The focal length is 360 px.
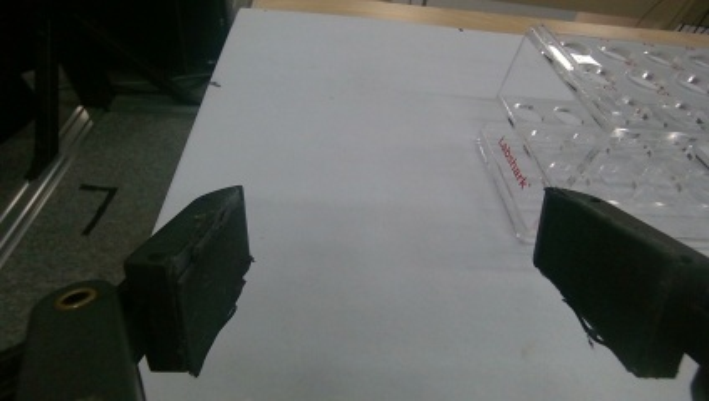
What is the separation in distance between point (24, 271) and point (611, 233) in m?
1.092

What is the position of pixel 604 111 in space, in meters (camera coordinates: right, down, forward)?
(0.092, -0.033, 0.132)

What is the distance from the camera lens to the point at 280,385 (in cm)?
12.4

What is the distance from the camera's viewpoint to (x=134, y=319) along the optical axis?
6.2cm

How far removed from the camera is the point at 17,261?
32.38 inches

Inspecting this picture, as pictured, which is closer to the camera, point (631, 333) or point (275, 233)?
point (631, 333)

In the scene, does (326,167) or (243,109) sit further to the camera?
(243,109)

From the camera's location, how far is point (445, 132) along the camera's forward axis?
0.232 metres

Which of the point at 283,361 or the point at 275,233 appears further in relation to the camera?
the point at 275,233

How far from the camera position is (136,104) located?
1245mm

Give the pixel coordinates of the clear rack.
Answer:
(621, 126)

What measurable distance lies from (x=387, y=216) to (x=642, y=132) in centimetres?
10.7

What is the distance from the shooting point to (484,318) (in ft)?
0.492

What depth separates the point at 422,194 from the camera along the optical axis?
19.3 cm

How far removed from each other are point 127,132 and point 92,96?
0.596ft

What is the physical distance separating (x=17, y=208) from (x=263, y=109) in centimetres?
105.1

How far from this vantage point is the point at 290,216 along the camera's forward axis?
0.173 metres

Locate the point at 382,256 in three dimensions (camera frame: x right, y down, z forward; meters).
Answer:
(0.013, 0.025, 0.164)
